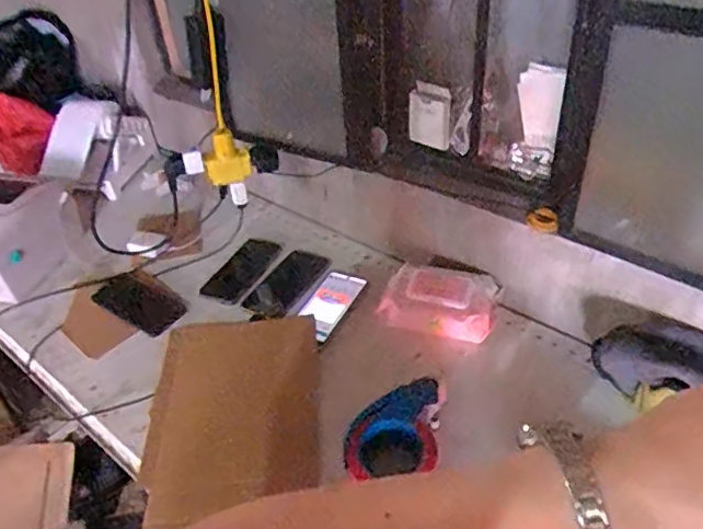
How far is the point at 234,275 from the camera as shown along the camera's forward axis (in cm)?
113.1

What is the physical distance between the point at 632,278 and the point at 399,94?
0.465 metres

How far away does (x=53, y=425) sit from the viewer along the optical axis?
5.623 ft

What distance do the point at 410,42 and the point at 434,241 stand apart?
0.329m

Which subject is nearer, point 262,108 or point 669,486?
point 669,486

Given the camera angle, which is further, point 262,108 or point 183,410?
point 262,108

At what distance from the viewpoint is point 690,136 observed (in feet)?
2.219

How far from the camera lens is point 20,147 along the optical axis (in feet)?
4.334

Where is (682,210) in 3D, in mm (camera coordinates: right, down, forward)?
(394, -64, 726)

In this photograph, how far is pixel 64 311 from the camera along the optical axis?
1087mm

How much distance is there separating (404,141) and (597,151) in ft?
1.265

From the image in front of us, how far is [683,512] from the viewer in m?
0.243

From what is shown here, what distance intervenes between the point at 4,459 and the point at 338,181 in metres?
1.330

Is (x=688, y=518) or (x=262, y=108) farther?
(x=262, y=108)

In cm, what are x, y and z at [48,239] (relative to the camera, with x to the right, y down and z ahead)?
(-53.2, -4.4, 106.4)

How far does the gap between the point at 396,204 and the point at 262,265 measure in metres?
0.285

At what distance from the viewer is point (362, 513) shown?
284 mm

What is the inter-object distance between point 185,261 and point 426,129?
527 millimetres

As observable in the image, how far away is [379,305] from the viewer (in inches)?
38.22

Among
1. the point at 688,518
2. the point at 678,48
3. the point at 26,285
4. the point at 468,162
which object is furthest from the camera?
the point at 26,285

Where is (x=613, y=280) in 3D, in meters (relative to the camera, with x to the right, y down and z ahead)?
(0.354, 0.022, 0.825)

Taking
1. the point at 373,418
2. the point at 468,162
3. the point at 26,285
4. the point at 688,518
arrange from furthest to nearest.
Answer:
the point at 26,285 → the point at 468,162 → the point at 373,418 → the point at 688,518

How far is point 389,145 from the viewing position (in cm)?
103.5
